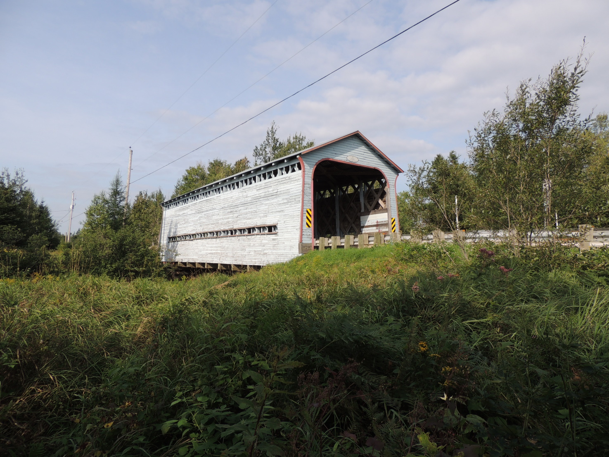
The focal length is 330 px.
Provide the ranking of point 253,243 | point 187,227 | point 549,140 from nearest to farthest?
point 549,140 → point 253,243 → point 187,227

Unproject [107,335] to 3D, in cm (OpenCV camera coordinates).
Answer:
(-233, 126, 388)

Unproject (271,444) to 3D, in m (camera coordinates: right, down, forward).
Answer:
(-0.17, 1.12, 1.71)

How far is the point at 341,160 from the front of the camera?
14648 mm

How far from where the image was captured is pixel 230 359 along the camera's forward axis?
10.9 feet

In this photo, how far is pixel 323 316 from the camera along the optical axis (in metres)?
4.02

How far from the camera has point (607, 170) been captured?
18.2 metres

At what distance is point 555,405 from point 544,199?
5.48m

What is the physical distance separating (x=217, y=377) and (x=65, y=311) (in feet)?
10.1

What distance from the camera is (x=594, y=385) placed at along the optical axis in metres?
2.24

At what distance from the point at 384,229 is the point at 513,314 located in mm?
11812

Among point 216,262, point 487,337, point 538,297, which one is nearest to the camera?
point 487,337

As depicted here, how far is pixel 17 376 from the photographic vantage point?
2754 mm

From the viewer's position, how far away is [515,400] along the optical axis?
2.36 meters

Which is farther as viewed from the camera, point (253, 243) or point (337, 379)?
point (253, 243)

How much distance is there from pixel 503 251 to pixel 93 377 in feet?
23.4

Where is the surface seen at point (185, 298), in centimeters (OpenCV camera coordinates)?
(-192, 113, 528)

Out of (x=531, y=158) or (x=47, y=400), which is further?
(x=531, y=158)

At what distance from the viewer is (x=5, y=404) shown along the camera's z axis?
2.51m

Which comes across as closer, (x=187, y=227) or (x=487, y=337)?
(x=487, y=337)

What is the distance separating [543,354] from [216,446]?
2933 mm

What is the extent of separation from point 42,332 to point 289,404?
2.96 metres

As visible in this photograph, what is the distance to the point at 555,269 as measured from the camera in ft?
18.1
